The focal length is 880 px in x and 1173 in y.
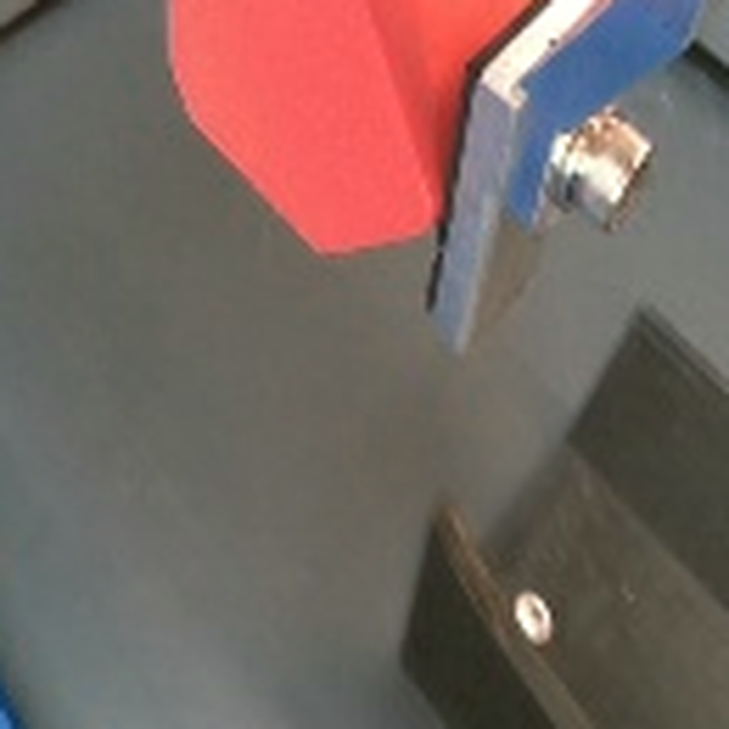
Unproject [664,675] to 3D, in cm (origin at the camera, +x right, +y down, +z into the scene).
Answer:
(8.5, 6.6, 26.0)

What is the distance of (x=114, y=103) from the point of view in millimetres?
345

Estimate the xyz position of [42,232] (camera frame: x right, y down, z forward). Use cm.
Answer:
(-12.0, -3.7, 31.7)

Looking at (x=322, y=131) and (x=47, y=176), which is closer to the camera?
(x=322, y=131)

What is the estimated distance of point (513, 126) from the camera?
0.110 meters

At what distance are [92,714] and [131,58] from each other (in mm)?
203

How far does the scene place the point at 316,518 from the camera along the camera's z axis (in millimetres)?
279

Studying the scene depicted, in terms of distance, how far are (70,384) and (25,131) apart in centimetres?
9.3

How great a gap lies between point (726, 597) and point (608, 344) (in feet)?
0.247

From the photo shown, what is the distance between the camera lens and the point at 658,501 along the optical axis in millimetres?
276

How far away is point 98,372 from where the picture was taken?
0.968 feet

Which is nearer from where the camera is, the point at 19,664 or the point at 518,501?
the point at 19,664

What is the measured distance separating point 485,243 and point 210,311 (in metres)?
0.199

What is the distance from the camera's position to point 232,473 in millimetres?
283

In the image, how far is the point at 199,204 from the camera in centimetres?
32.7

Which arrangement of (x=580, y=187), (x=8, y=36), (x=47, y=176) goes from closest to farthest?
(x=580, y=187) < (x=47, y=176) < (x=8, y=36)

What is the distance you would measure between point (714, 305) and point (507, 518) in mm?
107

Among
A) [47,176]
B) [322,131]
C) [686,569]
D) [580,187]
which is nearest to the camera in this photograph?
[580,187]

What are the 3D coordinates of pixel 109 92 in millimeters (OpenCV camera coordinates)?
(-104, -83, 347)

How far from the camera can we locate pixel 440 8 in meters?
0.132

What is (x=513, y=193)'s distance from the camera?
0.383 feet

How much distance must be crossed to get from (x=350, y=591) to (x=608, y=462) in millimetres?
86

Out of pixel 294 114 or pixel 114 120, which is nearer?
pixel 294 114
